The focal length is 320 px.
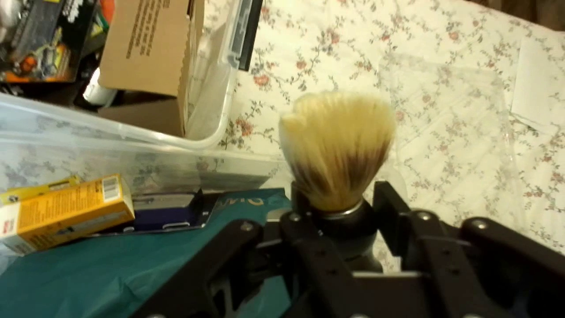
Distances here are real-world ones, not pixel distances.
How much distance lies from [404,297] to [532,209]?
96.0 cm

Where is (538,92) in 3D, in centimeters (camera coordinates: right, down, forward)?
(74.4, -20.2, 95.2)

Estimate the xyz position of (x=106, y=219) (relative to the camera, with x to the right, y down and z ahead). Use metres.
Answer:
(-0.213, 0.069, 0.385)

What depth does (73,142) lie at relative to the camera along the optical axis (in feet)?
1.134

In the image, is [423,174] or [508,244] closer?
[508,244]

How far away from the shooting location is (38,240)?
365 millimetres

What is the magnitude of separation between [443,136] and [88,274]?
2.574 ft

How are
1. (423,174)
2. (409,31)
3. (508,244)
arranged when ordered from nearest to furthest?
(508,244)
(423,174)
(409,31)

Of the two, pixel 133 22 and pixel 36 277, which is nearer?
pixel 36 277

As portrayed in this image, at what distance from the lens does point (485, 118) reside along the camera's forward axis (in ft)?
2.843

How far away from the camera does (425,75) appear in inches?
33.29

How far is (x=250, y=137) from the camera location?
2.134ft

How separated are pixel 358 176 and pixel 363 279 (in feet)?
0.184

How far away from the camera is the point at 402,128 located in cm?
77.3

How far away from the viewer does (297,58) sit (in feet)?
2.420

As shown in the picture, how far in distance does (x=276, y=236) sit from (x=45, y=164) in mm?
568

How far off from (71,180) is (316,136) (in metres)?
0.380

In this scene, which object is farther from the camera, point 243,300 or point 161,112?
point 161,112

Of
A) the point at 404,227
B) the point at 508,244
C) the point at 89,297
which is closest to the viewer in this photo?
the point at 508,244

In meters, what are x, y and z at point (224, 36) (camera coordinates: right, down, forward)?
(-0.078, -0.162, 0.420)

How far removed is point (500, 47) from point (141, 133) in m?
1.050

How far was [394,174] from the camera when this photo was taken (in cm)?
72.4

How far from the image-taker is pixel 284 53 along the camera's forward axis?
731 millimetres
